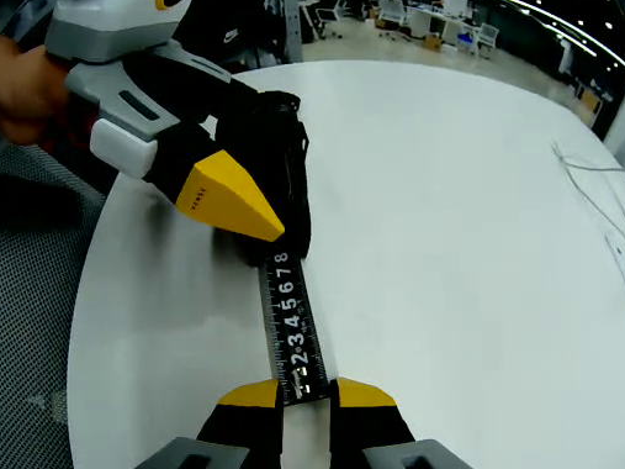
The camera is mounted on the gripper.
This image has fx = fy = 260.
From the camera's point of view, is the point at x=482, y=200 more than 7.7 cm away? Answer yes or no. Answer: yes
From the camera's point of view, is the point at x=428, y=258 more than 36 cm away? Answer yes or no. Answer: no
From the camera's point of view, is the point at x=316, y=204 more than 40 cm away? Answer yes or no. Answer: no
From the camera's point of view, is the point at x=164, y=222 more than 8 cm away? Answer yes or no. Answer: yes
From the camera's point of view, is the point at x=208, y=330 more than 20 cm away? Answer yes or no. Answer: no
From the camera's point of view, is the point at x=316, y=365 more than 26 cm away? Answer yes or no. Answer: no
